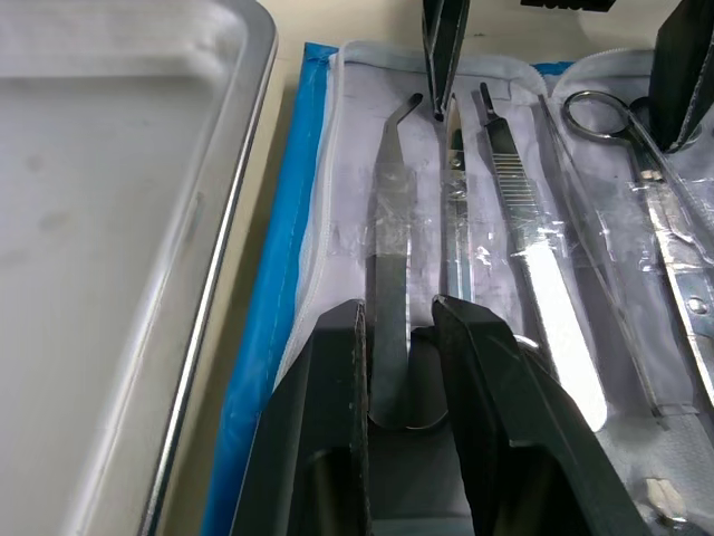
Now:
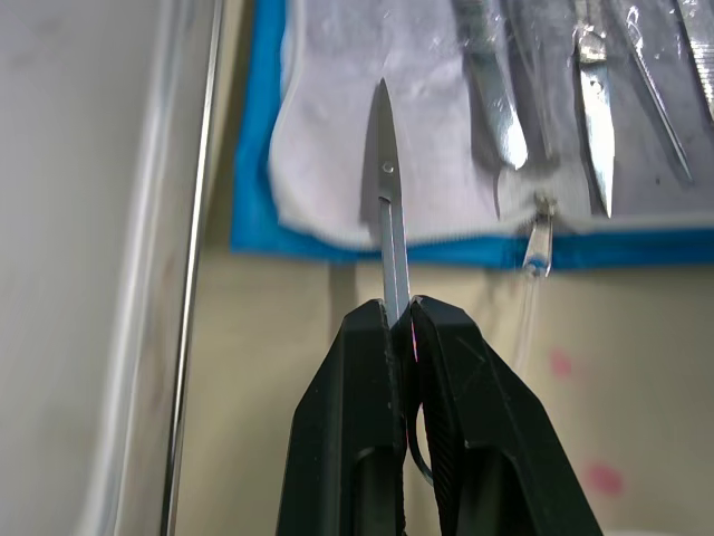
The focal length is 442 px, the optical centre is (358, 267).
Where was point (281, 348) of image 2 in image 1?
out of view
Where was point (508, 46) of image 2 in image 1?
[572, 255]
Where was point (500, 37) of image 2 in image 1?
[561, 244]
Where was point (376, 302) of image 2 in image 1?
on the gripper
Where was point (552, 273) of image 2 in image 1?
out of view
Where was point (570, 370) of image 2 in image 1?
out of view
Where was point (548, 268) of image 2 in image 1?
out of view
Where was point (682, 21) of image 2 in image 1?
out of view
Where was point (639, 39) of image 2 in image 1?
out of view
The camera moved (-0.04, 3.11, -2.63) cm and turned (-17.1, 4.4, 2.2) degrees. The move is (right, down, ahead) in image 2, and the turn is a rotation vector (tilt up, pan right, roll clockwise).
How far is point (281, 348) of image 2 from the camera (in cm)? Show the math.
Match in image 1: out of view, so can't triangulate
Depth by eye: about 12.3 cm
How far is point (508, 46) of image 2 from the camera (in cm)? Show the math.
Match in image 1: (572, 255)
Lens distortion: small
With the camera's turn undone = (572, 255) rotated by (17.1, -4.4, -2.2) degrees = (539, 113)
Shift in y = 113 - 46 = 67 px
Pixels from centre = 113 - 267 = -154 px
Depth = (focal length * move down - pixels from centre * move ahead) / shift = (442 * 3.11 - (-154) * (-2.63)) / 67 = (1374.62 - 405.02) / 67 = 969.6 / 67 = 14.5 cm
